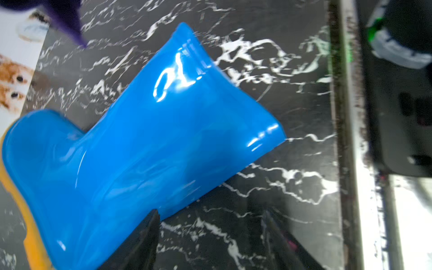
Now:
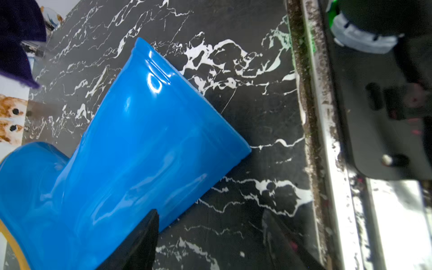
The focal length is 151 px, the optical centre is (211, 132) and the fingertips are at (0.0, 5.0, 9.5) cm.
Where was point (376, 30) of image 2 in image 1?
[416, 47]
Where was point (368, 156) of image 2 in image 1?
[397, 154]
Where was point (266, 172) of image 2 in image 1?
[295, 163]
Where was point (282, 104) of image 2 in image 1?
[315, 103]
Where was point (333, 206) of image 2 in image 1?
[355, 198]
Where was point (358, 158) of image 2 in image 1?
[387, 155]
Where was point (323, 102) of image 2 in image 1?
[355, 105]
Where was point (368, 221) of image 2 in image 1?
[387, 214]
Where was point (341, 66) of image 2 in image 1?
[377, 75]
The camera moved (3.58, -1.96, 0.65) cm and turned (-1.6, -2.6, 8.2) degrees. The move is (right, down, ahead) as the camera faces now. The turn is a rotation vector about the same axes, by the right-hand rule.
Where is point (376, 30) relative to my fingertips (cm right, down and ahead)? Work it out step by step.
Match in image 1: (416, 47)
Lens distortion: small
Without the rotation = (416, 47) rotated by (1.6, 2.6, -8.2) degrees = (425, 4)
Shift in x = 425 − 376 = 49 px
Pixels from centre = 425 − 211 = 214 px
Depth = (focal length × move right − pixels from centre × move ahead) / shift = (151 × 3.58 − 214 × 0.65) / 49 = (540.58 − 139.1) / 49 = 401.48 / 49 = 8.2 cm
Right of the camera ≈ 9.0 cm
Down from the camera ≈ -5.2 cm
From the fingertips = (right, down, depth) − fingertips = (9.0, -5.2, 8.2) − (0.0, 5.0, 9.5) = (9.0, -10.2, -1.3) cm
Would the fingertips close on that exact spot? no
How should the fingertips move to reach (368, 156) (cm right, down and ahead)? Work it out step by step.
Match in image 1: (397, 154)
Lens distortion: small
Without the rotation = (397, 154) rotated by (1.6, 2.6, -8.2) degrees = (416, 122)
Shift in x = 416 − 368 = 48 px
Pixels from centre = 416 − 211 = 205 px
Depth = (focal length × move right − pixels from centre × move ahead) / shift = (151 × 3.58 − 205 × 0.65) / 48 = (540.58 − 133.25) / 48 = 407.33 / 48 = 8.5 cm
Right of the camera = (x − centre x) × depth / focal length = (368 − 211) × 8.5 / 151 = 8.8 cm
Down from the camera = (y − centre y) × depth / focal length = (156 − 132) × 8.5 / 151 = 1.4 cm
From the fingertips = (right, down, depth) − fingertips = (8.8, 1.4, 8.5) − (0.0, 5.0, 9.5) = (8.8, -3.6, -1.0) cm
Would the fingertips close on that exact spot? no
